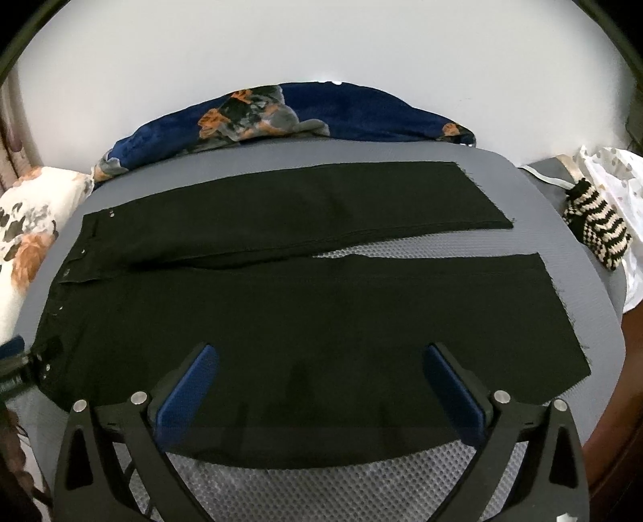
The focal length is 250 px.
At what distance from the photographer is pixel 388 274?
0.25 metres

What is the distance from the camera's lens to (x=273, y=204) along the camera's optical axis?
322 mm

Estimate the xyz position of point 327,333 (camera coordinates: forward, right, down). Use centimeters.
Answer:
(21.0, 0.6, 5.2)

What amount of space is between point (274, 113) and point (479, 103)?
1.778ft

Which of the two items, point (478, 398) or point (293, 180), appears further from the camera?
point (293, 180)

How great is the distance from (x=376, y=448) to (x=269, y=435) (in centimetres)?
8.0

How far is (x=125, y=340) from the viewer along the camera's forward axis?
0.661 feet

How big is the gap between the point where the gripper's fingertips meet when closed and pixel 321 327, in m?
0.09

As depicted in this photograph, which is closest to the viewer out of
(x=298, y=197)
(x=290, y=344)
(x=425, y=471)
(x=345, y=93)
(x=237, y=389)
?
(x=425, y=471)

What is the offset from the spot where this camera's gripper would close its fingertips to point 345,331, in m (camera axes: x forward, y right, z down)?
(0.081, 0.021, 0.014)

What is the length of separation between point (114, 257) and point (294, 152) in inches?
14.18

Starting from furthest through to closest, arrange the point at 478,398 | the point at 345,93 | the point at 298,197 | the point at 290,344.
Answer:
1. the point at 345,93
2. the point at 298,197
3. the point at 290,344
4. the point at 478,398

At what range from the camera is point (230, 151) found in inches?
18.20

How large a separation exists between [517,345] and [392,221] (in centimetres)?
20.6

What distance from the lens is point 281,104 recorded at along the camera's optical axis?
422mm

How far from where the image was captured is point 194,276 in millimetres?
252

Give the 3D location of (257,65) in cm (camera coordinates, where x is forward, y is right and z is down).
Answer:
(41.4, -14.6, -48.3)

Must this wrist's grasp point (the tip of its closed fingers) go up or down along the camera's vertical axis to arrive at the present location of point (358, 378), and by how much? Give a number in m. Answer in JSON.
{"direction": "down", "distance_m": 0.047}

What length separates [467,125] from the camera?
0.51 metres

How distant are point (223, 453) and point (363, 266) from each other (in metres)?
0.22

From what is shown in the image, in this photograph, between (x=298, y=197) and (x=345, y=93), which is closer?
(x=298, y=197)

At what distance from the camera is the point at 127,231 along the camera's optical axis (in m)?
0.31

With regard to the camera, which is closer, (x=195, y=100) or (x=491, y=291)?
(x=491, y=291)

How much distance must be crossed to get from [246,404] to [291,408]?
0.04 metres

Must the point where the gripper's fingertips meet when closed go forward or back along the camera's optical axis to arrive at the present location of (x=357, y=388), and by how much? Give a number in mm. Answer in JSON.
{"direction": "forward", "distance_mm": 48}

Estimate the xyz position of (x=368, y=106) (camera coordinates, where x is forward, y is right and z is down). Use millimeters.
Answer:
(439, 104, -357)

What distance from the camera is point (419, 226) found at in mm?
287
